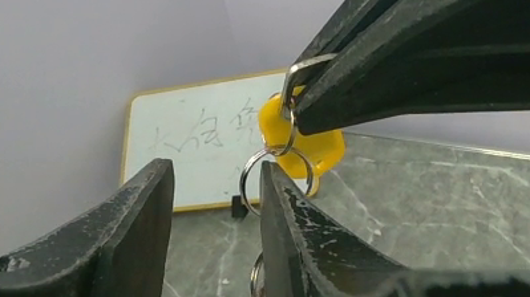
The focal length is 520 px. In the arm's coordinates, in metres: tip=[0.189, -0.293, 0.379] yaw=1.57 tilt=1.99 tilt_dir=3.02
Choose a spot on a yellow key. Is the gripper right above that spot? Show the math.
Yellow key: at (324, 149)
Where the gripper would land: below the picture
Offset right in the picture ≈ 0.025 m
Offset up in the picture ≈ 0.007 m
Picture right, in the arm's axes = (cos(yaw), sin(yaw)) = (cos(1.57), sin(1.57)) = (0.001, 1.000)
Picture up, in the arm's axes = (-sin(yaw), cos(yaw)) = (-1.000, 0.001)
Move = offset right * picture right + offset up * picture up = 0.025 * (0.001, 1.000) + 0.007 * (-1.000, 0.001) = (-0.007, 0.025) m
New position = tip + move = (0.189, -0.293) + (-0.007, 0.025) = (0.182, -0.268) m
Length of the move = sqrt((-0.007)^2 + 0.025^2) = 0.026 m
Lined up (within 0.02 m)? 0.026 >= 0.02, so no
